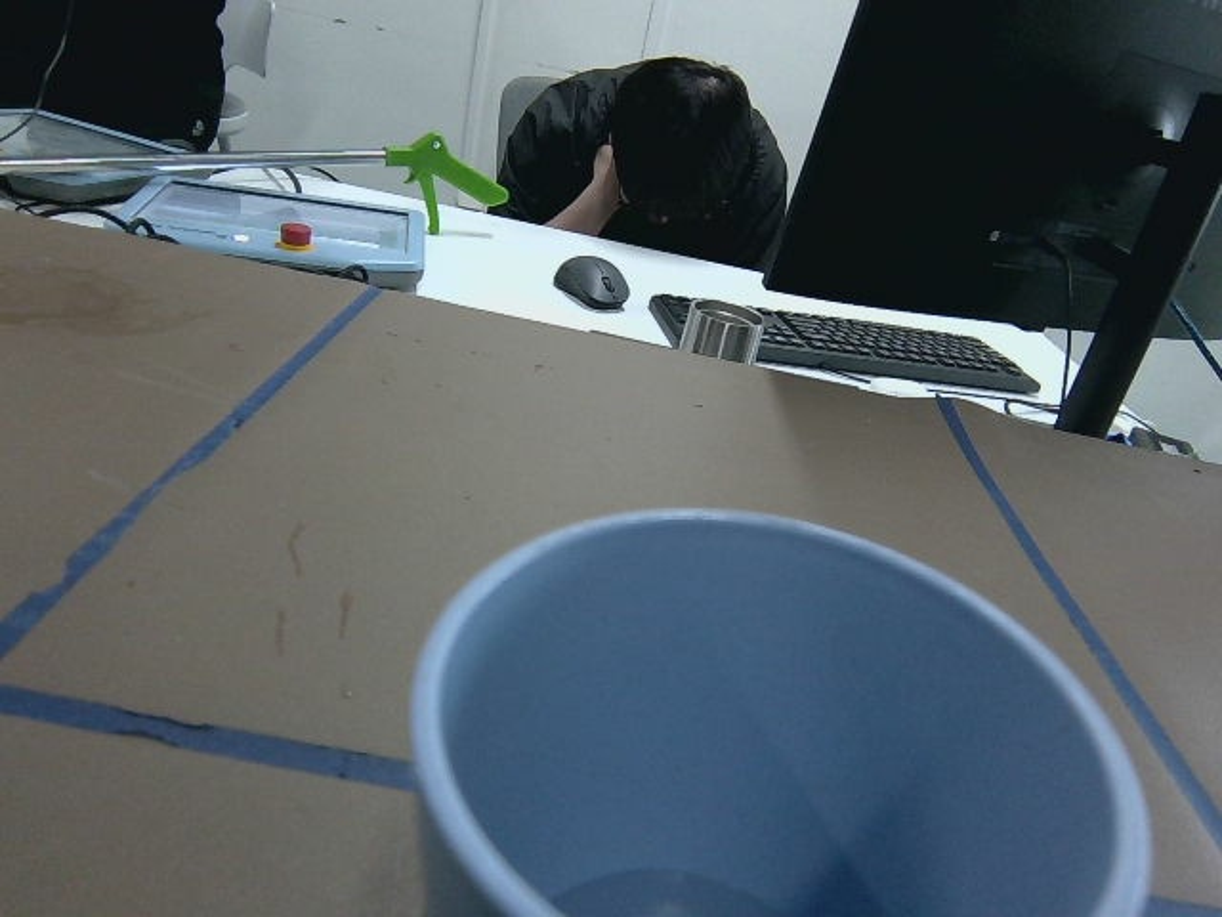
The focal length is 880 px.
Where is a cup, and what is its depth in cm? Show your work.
Pixel: (718, 329)
Endpoints: (685, 322), (759, 337)
Apparent size = sqrt((759 - 685)**2 + (337 - 322)**2) = 76 px
True size ~ 5.6 cm
Distance from the camera = focal length * true size / apparent size = 880 * 5.6 / 76 = 64.8 cm
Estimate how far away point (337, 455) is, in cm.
40.2
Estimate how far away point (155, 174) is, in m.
0.977
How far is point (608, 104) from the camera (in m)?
1.350
